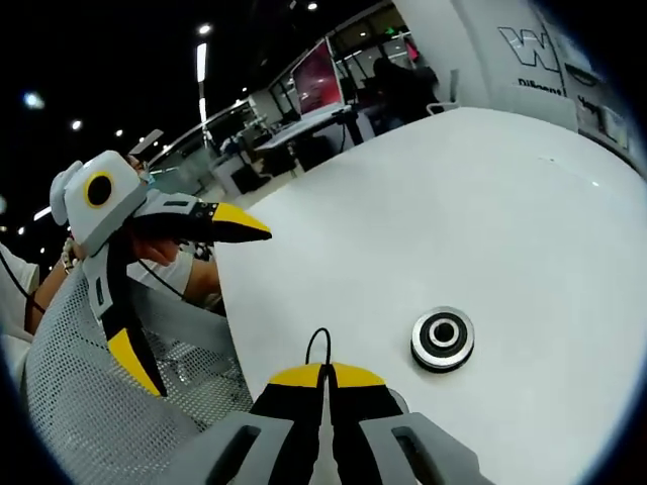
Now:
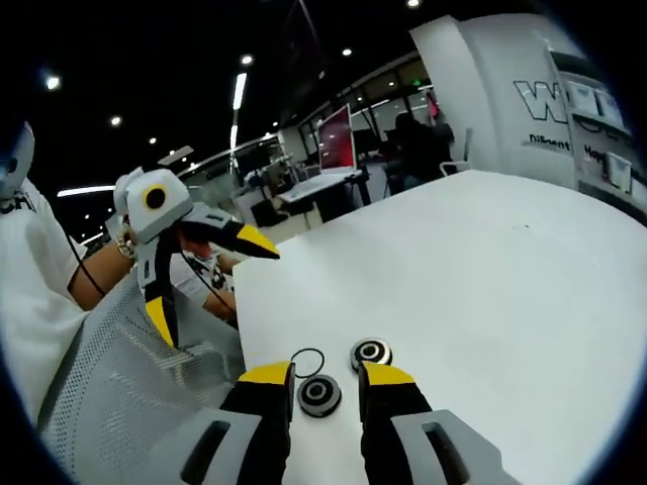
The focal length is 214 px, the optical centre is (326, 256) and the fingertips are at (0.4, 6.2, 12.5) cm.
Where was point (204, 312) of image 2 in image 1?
[184, 304]
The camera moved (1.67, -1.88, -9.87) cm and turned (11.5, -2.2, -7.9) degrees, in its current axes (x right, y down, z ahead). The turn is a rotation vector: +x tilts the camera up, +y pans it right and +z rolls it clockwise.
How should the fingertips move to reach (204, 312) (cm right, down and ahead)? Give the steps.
Match in image 1: (184, 304)
Lens distortion: too large to triangulate
Estimated depth ~ 29.1 cm
Right of the camera ~ -19.2 cm
Down from the camera ~ 8.9 cm
Offset = (right, down, depth) - fingertips = (-19.2, 8.9, 29.1) - (0.4, 6.2, 12.5) = (-19.6, 2.7, 16.6) cm
Between the fingers? no
